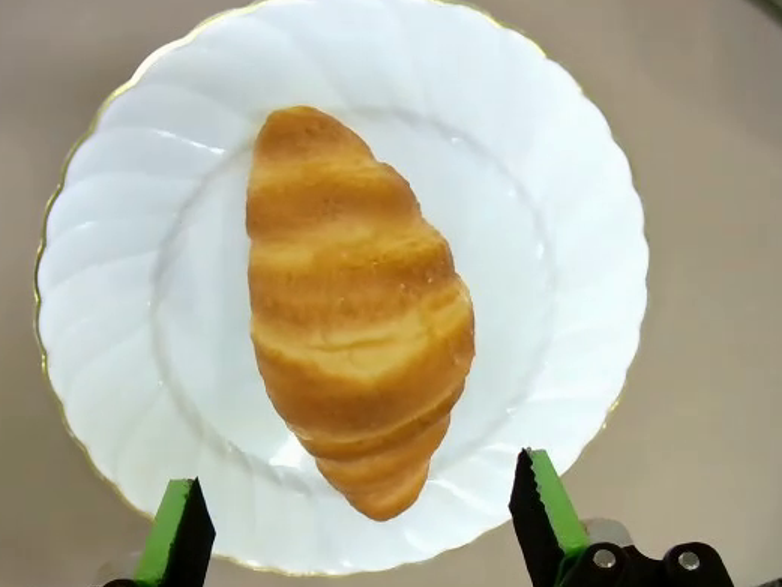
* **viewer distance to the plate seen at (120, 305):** 17.2 cm.
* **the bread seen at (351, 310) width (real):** 6.7 cm.
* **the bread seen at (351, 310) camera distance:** 14.5 cm.
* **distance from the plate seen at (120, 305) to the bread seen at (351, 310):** 7.9 cm.
